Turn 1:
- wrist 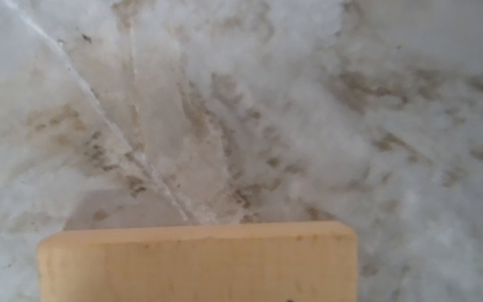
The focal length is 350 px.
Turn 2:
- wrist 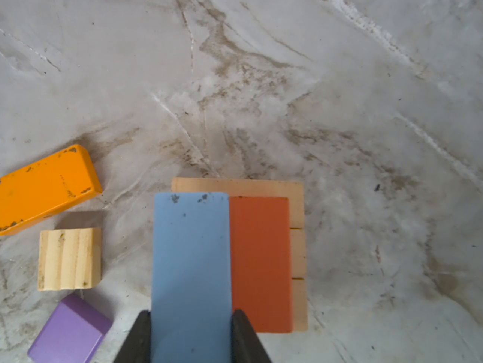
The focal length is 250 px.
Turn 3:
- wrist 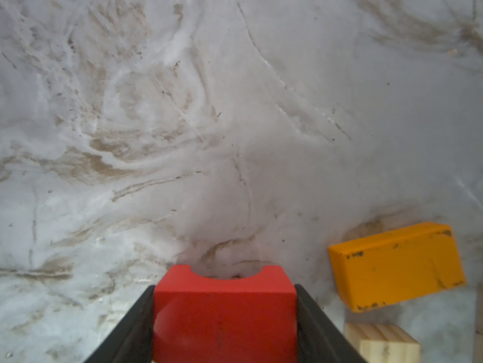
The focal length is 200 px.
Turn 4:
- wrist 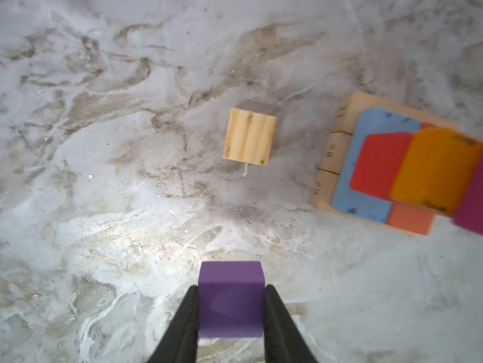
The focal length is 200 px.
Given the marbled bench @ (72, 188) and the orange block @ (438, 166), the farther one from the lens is the marbled bench.
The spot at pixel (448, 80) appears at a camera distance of 0.149 metres.
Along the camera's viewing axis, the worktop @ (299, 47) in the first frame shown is 0.096 metres out.
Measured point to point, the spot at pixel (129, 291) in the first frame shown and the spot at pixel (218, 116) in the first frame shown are 0.047 metres apart.
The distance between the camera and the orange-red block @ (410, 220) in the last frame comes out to 0.130 metres.
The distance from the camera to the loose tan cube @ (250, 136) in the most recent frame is 0.129 metres.
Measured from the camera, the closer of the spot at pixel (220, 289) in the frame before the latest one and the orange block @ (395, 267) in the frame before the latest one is the spot at pixel (220, 289) in the frame before the latest one.
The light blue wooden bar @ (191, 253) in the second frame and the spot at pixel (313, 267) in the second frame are 0.097 metres apart.
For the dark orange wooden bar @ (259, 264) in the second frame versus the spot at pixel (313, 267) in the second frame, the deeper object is the spot at pixel (313, 267) in the second frame.
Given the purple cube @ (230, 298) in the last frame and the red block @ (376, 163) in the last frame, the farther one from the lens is the red block.
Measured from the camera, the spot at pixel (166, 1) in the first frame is 0.092 metres away.
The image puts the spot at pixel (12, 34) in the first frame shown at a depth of 0.087 metres.
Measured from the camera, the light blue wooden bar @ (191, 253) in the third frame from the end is 0.090 metres away.
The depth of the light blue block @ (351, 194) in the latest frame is 0.126 metres.
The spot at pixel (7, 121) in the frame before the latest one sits 0.110 metres from the camera.
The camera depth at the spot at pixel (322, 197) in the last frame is 0.141 metres.
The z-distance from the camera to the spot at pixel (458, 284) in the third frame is 0.111 metres.
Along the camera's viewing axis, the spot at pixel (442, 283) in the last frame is 0.176 metres out.
